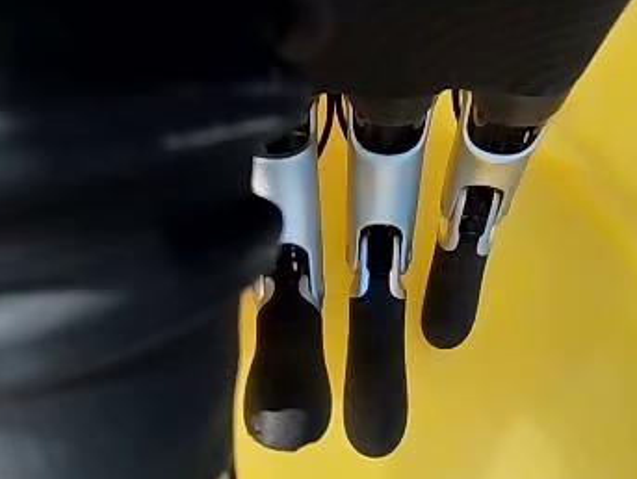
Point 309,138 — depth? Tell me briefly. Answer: 109 mm.
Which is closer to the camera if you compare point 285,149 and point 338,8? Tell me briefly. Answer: Point 338,8.
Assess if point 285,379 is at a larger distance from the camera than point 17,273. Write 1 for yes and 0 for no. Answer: 1
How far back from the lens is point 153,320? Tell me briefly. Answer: Maybe 52 mm.
